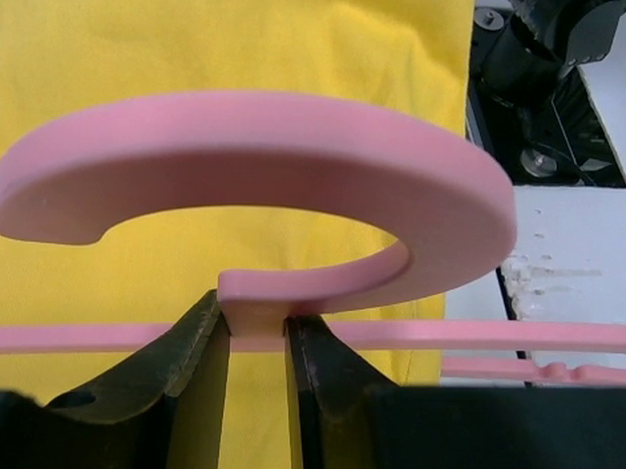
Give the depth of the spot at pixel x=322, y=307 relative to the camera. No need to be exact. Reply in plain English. The spot at pixel x=322, y=307 has a depth from the camera of 12 centimetres.
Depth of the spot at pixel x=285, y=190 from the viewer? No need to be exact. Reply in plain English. The distance from the camera to the spot at pixel x=285, y=190 comes out to 7 centimetres.
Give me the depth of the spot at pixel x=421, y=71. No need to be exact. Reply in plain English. Seen from the camera, the spot at pixel x=421, y=71 lies at a depth of 27 centimetres.
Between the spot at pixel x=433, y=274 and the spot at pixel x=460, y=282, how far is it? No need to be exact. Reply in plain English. Between the spot at pixel x=460, y=282 and the spot at pixel x=433, y=274, the distance is 1 centimetre.
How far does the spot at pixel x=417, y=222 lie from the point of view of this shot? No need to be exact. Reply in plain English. The distance from the camera to the spot at pixel x=417, y=222 is 8 centimetres.
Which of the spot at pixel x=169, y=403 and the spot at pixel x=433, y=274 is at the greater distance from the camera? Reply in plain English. Of the two, the spot at pixel x=169, y=403 and the spot at pixel x=433, y=274, the farther is the spot at pixel x=433, y=274.
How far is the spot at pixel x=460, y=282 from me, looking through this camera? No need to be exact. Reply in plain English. Along the camera's viewing axis, the spot at pixel x=460, y=282 is 11 centimetres out.
